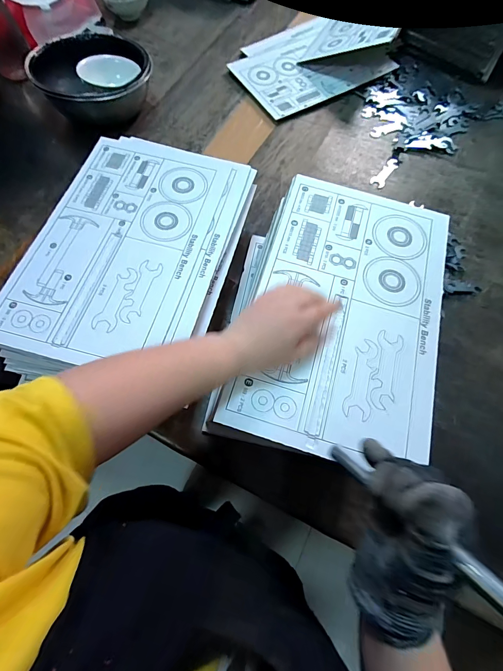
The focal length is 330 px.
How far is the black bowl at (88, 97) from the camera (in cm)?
72.9
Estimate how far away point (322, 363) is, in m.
0.369
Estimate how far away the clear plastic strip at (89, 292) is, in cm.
42.9
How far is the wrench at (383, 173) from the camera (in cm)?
71.6
